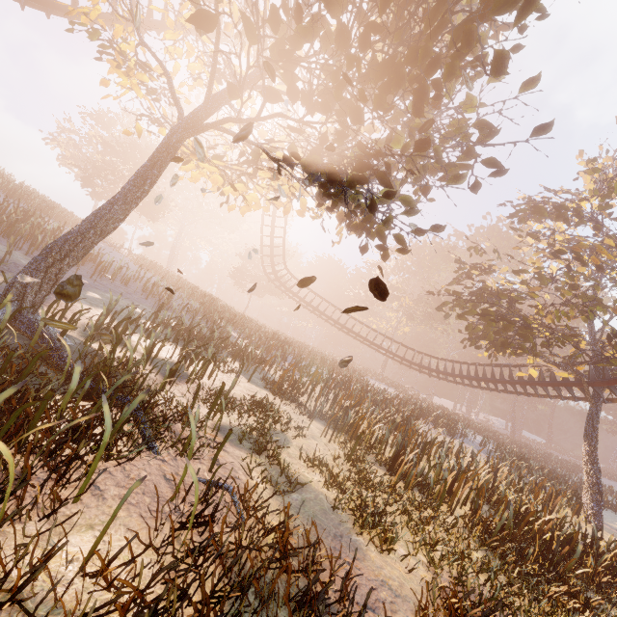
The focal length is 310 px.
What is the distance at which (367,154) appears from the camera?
6.13 m

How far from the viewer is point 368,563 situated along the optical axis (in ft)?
14.6

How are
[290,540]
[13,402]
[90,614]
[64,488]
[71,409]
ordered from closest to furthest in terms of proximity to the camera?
[90,614] < [64,488] < [13,402] < [71,409] < [290,540]

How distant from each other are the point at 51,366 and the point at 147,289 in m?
11.3

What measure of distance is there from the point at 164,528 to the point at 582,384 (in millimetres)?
21881

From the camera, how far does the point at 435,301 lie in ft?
157

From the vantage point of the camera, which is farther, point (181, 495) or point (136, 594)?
point (181, 495)

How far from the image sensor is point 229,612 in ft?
9.14

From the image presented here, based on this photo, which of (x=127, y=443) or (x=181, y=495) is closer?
(x=181, y=495)

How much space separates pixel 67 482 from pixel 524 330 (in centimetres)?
1751

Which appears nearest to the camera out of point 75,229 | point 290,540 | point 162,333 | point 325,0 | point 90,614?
point 90,614

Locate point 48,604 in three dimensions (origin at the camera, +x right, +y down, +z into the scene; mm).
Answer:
(-1864, 2126, 2213)

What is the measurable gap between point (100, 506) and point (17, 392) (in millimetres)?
1988

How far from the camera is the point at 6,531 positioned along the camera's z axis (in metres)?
2.55

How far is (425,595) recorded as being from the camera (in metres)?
4.36

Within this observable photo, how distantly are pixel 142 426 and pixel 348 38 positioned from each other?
6.64 meters

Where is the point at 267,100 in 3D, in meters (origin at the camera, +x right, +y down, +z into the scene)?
(-0.82, -4.14, 6.14)

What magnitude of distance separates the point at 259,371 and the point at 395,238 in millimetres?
8119

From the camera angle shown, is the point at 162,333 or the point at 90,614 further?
the point at 162,333

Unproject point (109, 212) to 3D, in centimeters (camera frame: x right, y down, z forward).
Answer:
(-405, -195, 627)

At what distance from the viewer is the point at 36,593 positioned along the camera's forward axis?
2.23m

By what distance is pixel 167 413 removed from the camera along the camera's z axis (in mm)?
5949

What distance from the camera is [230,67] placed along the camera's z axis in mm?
7656
